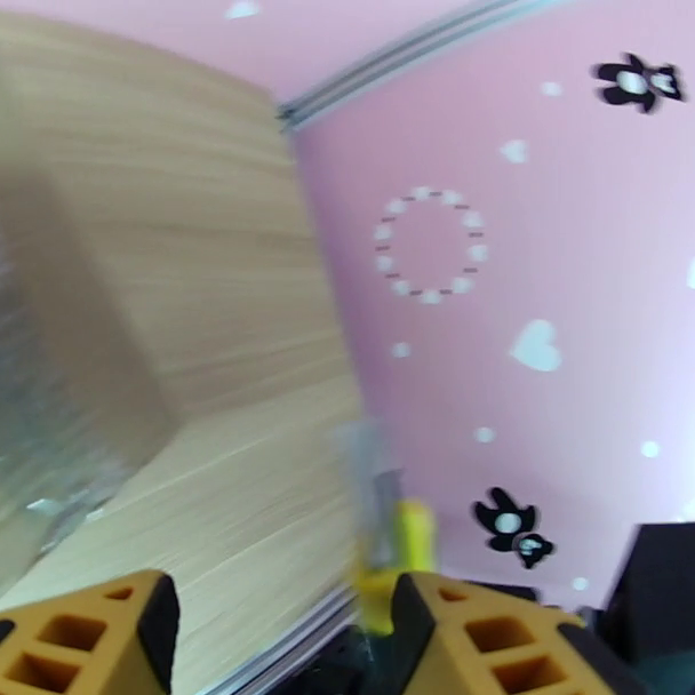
<question>Give me the in-plane correction for aiming the gripper at the blurred box seen at 57,286. (in millimeters) No need to be exact. Use a full sentence.</question>
<answer>You point straight at the blurred box seen at 57,286 after moving 97 mm left and 25 mm up.</answer>
<question>If the hand keeps moving straight where it points, how far until the fingertips are level with the blurred box seen at 57,286 in millimeters? No need to be exact. Use a full sentence.</question>
<answer>The approach-axis offset between the TCP and the blurred box seen at 57,286 is 122 mm.</answer>
